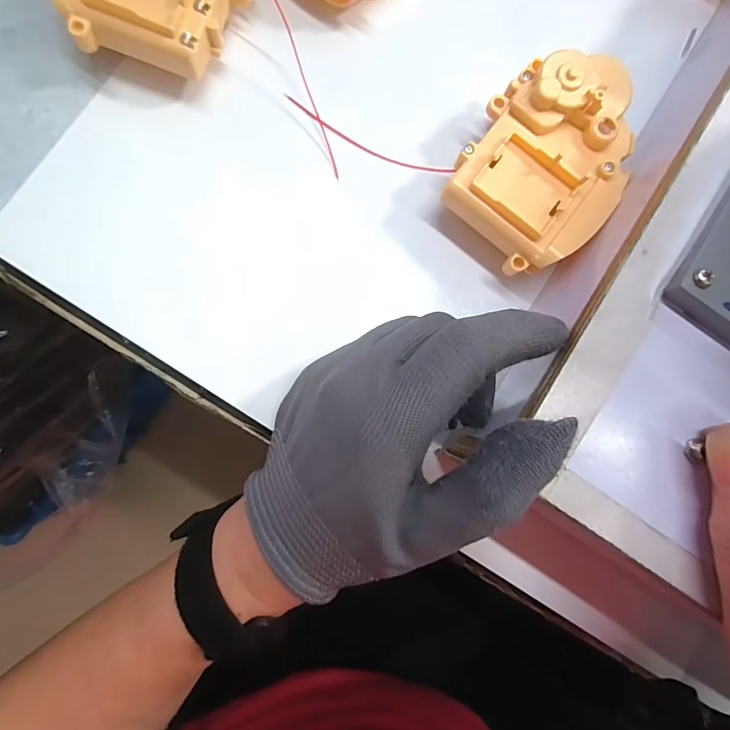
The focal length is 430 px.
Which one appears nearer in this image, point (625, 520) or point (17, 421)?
point (625, 520)

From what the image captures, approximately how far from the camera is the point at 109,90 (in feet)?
0.692

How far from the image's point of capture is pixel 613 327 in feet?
0.496

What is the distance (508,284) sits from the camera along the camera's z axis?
22.1cm

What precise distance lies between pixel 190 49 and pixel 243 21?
5.1 centimetres

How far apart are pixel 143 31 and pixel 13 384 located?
0.286 m

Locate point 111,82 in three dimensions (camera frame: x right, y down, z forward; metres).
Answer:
(-0.126, -0.140, 0.212)

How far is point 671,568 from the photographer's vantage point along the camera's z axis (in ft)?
0.479

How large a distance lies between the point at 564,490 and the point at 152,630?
176 millimetres

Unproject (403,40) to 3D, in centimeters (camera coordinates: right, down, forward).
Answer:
(2.1, -17.6, 23.2)

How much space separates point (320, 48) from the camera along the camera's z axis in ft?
0.726

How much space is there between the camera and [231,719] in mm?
293

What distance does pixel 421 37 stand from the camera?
0.765ft

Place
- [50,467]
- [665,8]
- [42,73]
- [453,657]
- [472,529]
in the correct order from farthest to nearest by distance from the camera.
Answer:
[50,467] → [453,657] → [665,8] → [42,73] → [472,529]

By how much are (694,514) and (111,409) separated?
58.2 centimetres

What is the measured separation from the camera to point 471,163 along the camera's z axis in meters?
0.196

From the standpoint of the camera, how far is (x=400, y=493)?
5.55 inches

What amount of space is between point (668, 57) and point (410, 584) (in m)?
0.415

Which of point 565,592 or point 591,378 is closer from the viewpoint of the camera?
point 591,378

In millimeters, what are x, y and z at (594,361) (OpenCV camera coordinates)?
(80, -1, 149)

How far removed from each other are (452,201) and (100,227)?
0.169 metres

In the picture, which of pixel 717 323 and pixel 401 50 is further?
pixel 401 50

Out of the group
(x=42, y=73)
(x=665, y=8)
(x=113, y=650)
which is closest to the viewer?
(x=113, y=650)
